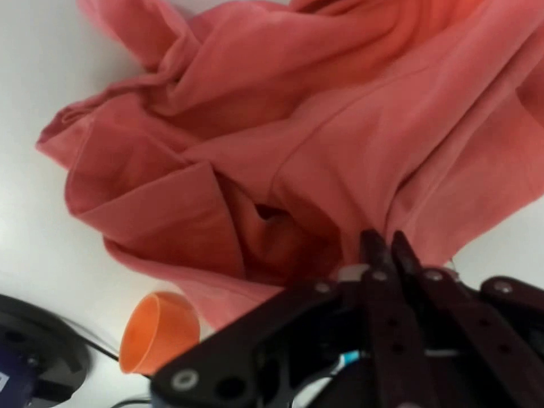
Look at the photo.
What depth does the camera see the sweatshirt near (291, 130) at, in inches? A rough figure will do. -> 7
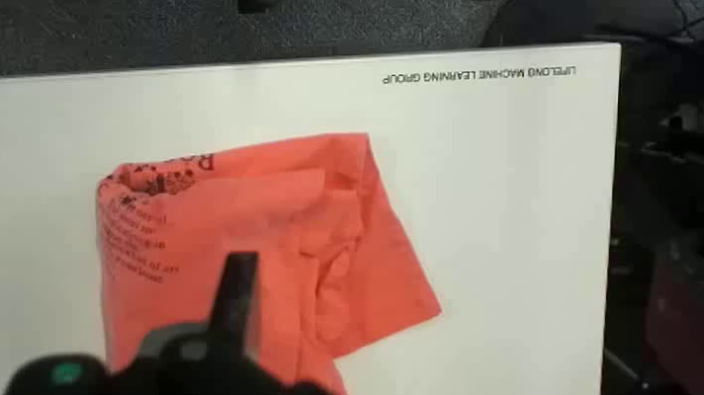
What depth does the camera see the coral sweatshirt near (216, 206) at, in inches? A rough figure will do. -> 20
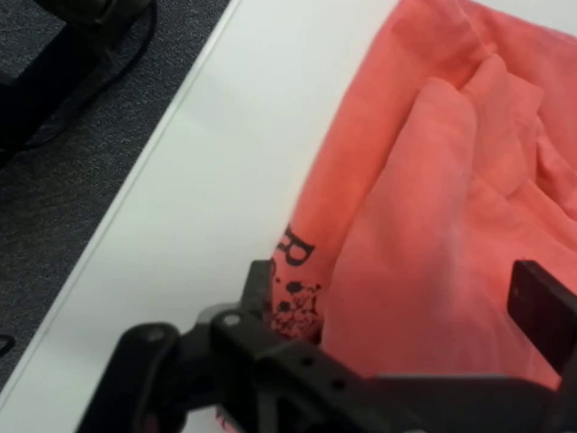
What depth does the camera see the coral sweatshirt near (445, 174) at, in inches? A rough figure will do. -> 7
